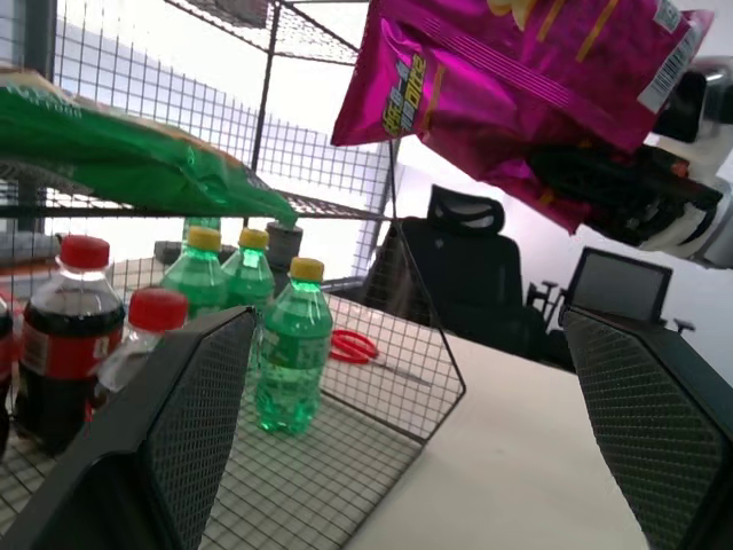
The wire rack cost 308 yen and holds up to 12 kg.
Prompt: Need the closer of the spot at (638, 205) and the bag @ (515, 80) to the camera.
Response: the bag @ (515, 80)

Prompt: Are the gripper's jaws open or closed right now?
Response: They are open.

Prompt: Are the camera and the spot at (352, 315) separated by more than 1000 mm? Return a boolean.
Response: false

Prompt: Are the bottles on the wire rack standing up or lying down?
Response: The bottles are standing upright.

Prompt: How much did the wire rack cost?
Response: 308 yen

Prompt: Has the spot at (41, 371) got more than 600 mm of space between it and the camera? Return a boolean.
Response: false

Prompt: Please give distance of the bag @ (515, 80) from the spot at (41, 371).
Response: 339 mm

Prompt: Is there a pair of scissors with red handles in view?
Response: Yes, there is.

